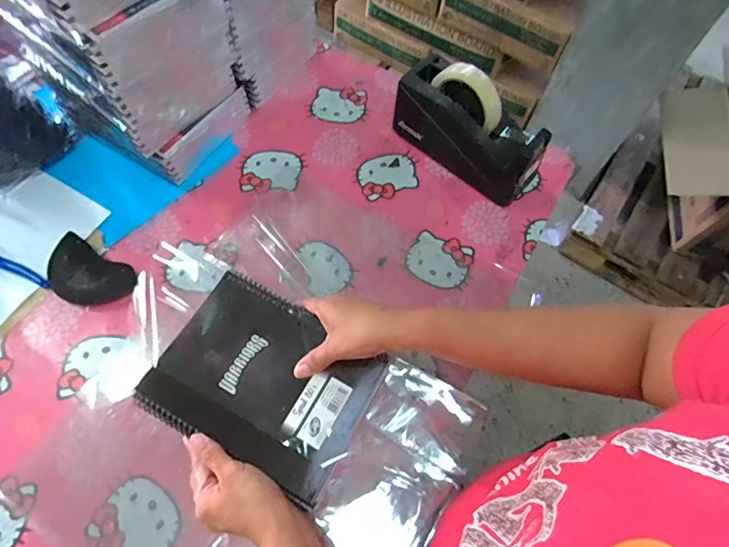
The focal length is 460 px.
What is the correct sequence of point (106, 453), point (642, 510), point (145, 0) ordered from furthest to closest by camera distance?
point (106, 453) > point (145, 0) > point (642, 510)

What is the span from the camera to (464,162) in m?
0.609

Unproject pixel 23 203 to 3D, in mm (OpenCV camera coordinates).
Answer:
(-436, -89, 590)

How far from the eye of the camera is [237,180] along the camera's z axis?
24.58 inches

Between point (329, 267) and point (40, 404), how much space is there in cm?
34.4

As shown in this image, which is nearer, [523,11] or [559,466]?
[559,466]

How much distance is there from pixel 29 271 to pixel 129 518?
0.311 metres

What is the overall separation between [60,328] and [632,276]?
4.864 ft

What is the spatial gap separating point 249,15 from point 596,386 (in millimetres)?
553

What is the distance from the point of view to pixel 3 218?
57.8 centimetres

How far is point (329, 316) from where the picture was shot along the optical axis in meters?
0.438

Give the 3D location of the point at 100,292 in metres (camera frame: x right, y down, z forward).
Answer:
(-0.301, 0.021, 0.526)

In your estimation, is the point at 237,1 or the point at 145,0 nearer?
the point at 145,0

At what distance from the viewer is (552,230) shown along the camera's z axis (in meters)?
1.586

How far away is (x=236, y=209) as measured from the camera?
604 mm

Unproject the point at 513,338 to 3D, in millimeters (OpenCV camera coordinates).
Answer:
(124, 54, 386)

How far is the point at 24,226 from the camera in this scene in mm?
574

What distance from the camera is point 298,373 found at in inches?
17.69

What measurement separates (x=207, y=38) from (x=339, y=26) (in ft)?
4.591

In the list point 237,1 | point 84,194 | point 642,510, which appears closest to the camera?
point 642,510

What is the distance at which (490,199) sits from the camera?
0.621 m

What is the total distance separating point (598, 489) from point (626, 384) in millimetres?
144

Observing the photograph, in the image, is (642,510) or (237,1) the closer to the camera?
(642,510)
